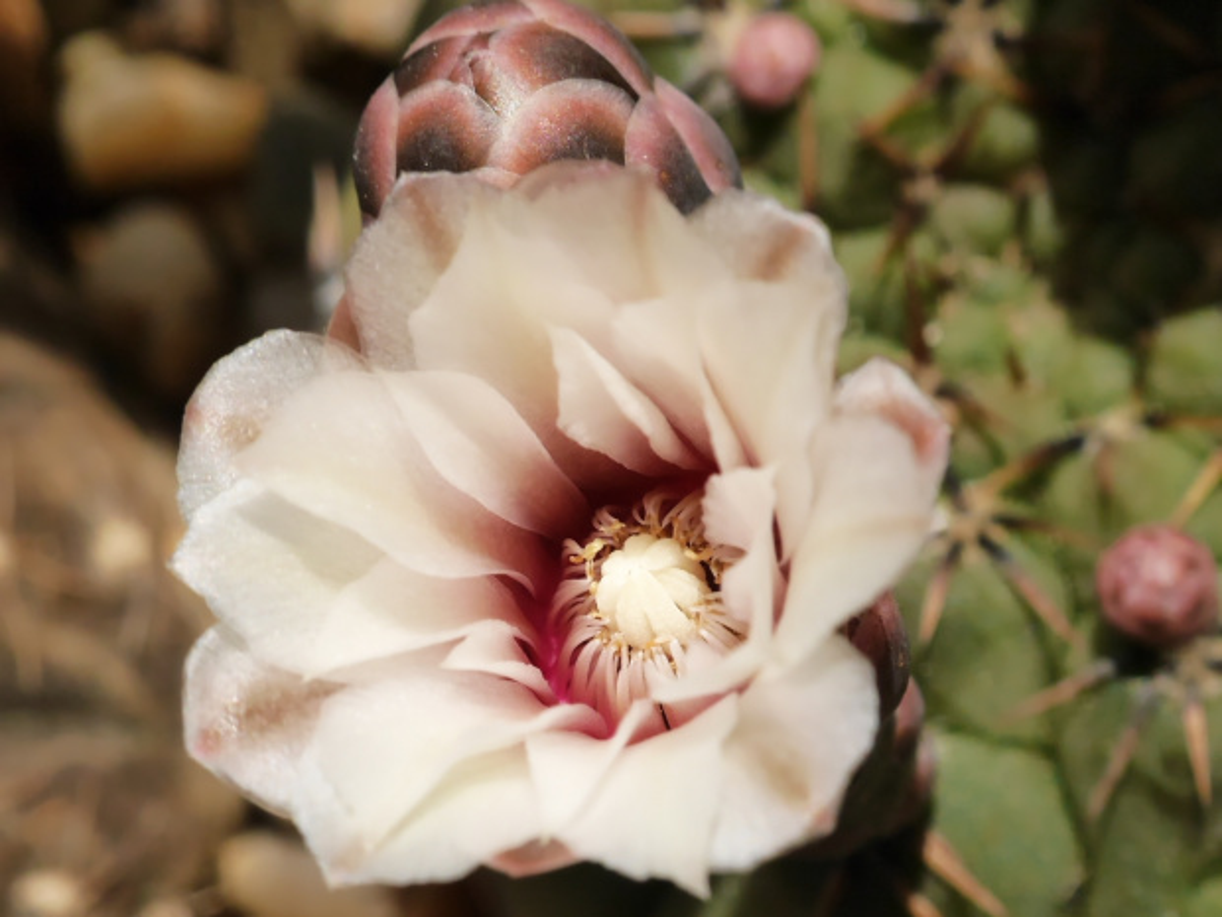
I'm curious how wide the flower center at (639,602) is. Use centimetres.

To fit around the flower center at (639,602), the fingers should spread 1.2 cm.

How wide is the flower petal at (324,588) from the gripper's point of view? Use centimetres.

Side to side, the width of the flower petal at (324,588) is about 0.9 cm.

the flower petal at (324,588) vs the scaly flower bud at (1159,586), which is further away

Depth comparison of the flower petal at (324,588) and the scaly flower bud at (1159,586): the farther is the scaly flower bud.

